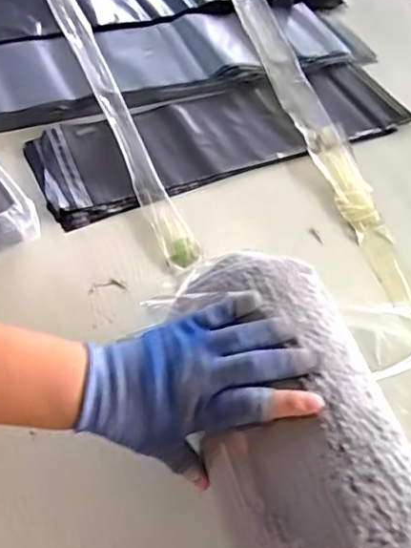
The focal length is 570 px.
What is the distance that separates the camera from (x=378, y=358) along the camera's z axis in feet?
1.934

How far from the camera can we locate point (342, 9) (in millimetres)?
947

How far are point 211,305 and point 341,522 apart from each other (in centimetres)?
17.1

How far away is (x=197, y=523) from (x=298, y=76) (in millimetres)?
623

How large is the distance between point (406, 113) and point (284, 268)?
46.2 centimetres

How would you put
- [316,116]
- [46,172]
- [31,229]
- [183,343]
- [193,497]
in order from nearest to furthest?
[183,343]
[193,497]
[31,229]
[46,172]
[316,116]

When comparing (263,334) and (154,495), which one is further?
(154,495)

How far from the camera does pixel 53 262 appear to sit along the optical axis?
617 mm

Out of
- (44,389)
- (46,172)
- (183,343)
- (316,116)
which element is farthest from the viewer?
(316,116)

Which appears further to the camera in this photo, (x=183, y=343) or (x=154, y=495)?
(x=154, y=495)

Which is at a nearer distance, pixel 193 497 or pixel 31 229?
pixel 193 497

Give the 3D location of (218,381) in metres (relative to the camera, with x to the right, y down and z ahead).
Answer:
(0.009, 0.075, 0.404)

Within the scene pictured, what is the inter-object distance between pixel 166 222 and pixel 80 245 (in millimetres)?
102

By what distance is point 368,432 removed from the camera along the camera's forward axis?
39.2 cm

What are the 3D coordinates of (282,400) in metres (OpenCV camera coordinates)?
(0.053, 0.087, 0.396)

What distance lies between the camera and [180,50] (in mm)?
814

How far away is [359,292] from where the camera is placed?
2.079ft

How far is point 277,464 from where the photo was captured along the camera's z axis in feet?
1.287

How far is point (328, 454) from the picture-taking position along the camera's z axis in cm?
38.2

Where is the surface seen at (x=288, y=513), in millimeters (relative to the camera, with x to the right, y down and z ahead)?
(54, 154, 377)

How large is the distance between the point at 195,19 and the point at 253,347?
62.1 cm

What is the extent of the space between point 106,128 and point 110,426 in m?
0.472

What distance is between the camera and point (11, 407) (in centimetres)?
37.3
